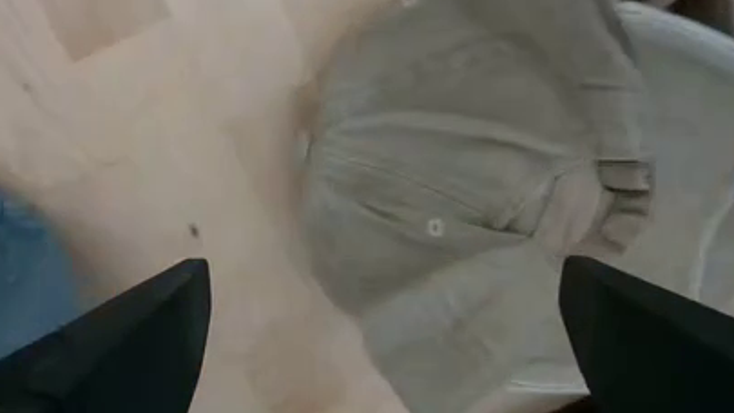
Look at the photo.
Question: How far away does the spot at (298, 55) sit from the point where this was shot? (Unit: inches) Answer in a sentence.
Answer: The spot at (298, 55) has a depth from the camera of 10.2 in.

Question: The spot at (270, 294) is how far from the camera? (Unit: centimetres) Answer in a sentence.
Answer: The distance between the lens and the spot at (270, 294) is 29.3 cm.

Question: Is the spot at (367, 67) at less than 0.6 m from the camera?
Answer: Yes.

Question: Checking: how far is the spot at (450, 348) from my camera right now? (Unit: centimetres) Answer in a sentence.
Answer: The estimated depth of the spot at (450, 348) from the camera is 25.9 cm.

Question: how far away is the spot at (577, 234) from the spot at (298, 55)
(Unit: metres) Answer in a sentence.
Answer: Measured in 3D, the distance from the spot at (298, 55) to the spot at (577, 234) is 0.161 m.

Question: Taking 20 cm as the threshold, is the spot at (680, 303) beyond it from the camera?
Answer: No.

